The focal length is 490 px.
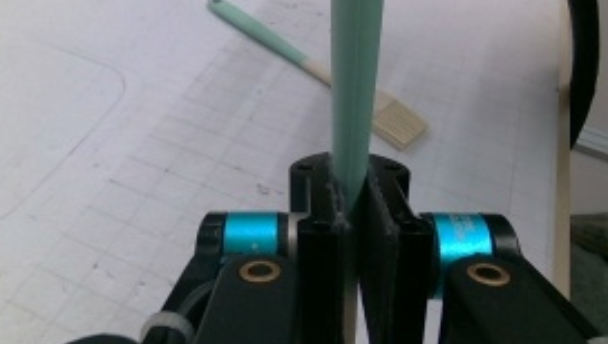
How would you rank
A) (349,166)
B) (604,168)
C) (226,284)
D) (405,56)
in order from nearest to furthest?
(226,284)
(349,166)
(405,56)
(604,168)

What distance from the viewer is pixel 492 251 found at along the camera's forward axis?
0.263 ft

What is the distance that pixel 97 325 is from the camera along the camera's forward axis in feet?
0.705

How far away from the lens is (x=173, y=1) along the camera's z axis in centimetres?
38.5

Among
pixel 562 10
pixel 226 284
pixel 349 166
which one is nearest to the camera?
pixel 226 284

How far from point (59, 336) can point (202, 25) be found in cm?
24.5

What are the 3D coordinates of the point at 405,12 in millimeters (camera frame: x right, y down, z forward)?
(86, -136, 412)

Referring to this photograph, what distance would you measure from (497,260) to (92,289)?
0.203 m

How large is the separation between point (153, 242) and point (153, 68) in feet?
0.460

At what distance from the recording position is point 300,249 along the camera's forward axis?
80 millimetres

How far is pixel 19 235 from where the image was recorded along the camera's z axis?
0.239 m

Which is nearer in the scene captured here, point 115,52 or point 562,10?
point 115,52

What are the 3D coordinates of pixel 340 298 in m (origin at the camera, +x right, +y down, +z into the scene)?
(0.006, 0.021, 0.082)

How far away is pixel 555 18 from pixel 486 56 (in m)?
0.105

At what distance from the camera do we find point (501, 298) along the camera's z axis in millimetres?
66

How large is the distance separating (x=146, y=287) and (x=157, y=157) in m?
0.082

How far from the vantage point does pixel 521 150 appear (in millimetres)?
318

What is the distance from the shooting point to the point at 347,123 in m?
0.090

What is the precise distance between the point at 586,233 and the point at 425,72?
198 mm

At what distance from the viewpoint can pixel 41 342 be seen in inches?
8.16

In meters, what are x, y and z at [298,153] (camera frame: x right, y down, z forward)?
(-0.004, -0.012, 0.295)

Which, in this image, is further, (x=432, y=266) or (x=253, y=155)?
(x=253, y=155)
